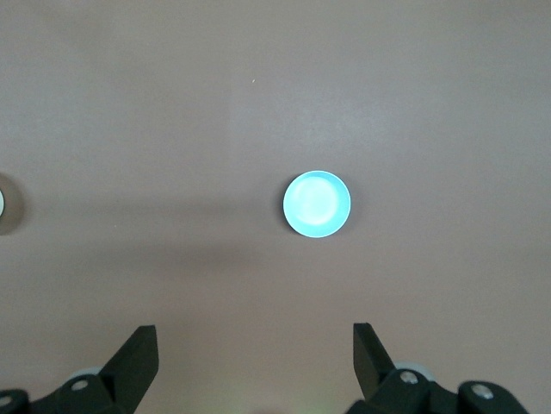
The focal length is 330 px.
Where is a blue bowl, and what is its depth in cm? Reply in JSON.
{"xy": [317, 203], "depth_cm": 62.4}
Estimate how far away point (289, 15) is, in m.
0.584
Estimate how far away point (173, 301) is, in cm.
66.0
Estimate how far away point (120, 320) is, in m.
0.661
